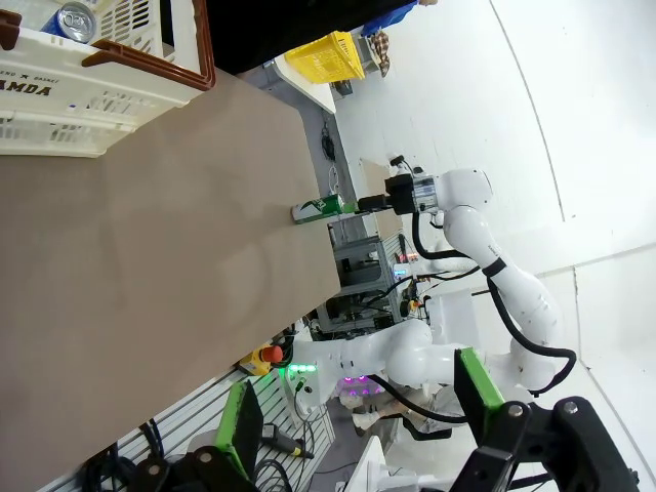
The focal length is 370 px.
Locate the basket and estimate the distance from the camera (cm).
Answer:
(62, 92), 24.3 cm

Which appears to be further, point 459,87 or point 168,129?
point 459,87

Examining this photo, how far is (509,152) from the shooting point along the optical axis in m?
3.810

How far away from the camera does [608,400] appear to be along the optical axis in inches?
105.07

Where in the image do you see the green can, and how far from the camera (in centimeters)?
(312, 208), 92.7 centimeters

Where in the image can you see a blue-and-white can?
(75, 19)

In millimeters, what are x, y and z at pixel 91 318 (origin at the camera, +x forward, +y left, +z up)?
(365, 276, -76)

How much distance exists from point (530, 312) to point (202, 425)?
714 mm

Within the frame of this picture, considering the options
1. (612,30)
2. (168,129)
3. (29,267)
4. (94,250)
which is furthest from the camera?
(612,30)

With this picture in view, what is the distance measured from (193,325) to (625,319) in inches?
182.35

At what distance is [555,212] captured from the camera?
3.651m

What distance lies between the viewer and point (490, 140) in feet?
12.764

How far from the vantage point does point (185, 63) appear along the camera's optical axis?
0.330 metres

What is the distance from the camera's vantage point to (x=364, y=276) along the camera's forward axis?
2.894m

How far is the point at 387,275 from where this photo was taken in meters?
2.537

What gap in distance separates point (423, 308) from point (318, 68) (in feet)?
7.099

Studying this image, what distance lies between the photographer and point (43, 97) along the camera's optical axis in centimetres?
23.5

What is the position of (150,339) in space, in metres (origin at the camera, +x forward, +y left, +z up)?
(0.442, 0.237, -0.115)

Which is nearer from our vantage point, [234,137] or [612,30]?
[234,137]

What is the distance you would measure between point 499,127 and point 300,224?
3762mm
